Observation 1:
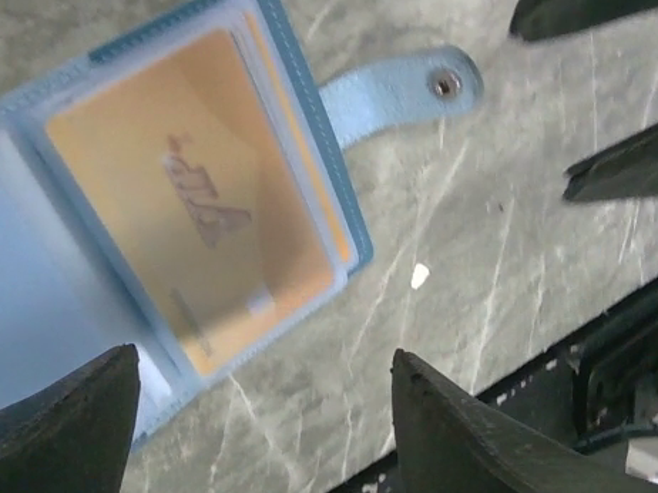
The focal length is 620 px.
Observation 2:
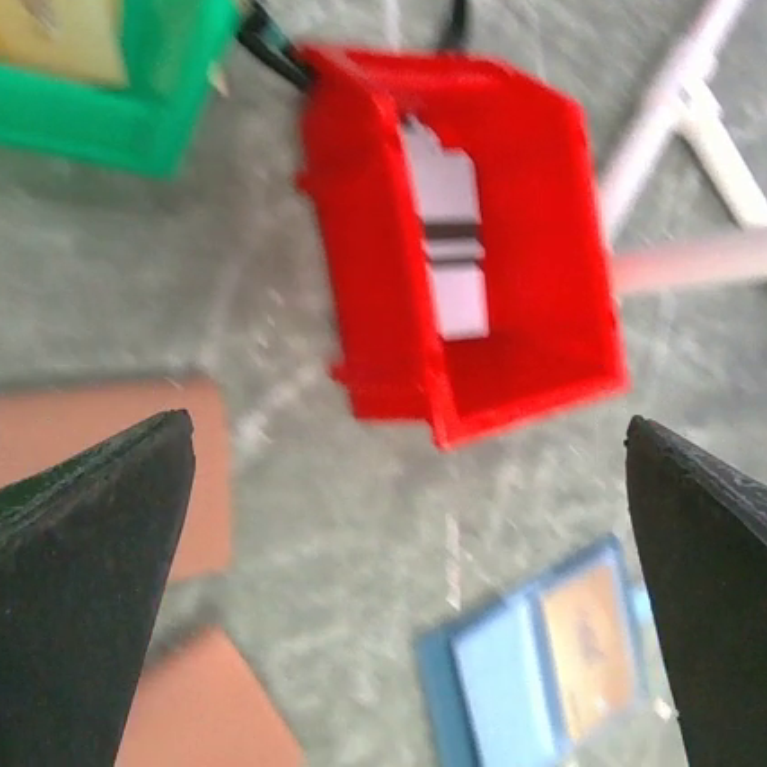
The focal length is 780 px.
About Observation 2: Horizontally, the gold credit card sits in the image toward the right.
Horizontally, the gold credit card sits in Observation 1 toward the left.
